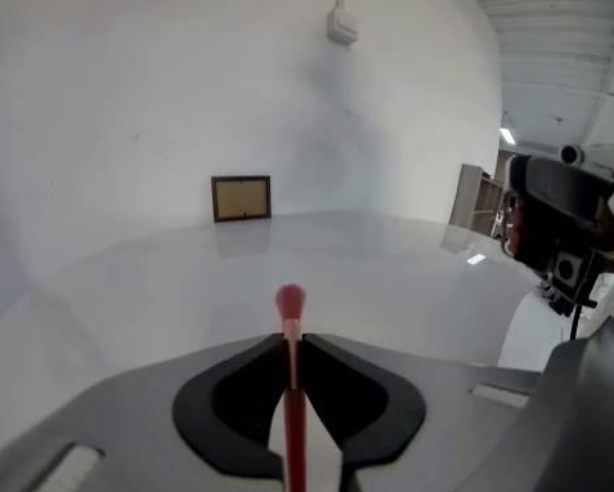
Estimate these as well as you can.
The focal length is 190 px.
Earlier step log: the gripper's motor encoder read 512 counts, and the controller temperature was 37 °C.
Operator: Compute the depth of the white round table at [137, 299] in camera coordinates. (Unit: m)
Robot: 0.204
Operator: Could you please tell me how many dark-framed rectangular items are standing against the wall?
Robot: Just one.
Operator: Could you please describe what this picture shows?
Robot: A gripper holds a slim red brush-like object over a glossy white table, with a small dark-framed item leaning against a white wall and another robotic device at the right.
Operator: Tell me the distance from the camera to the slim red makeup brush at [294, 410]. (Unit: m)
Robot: 0.093
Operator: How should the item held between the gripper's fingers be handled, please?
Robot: Grip it gently and keep its soft tip clear.
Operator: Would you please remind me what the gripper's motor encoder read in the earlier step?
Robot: 512 counts.
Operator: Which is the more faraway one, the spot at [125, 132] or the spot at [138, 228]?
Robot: spot at [138, 228]
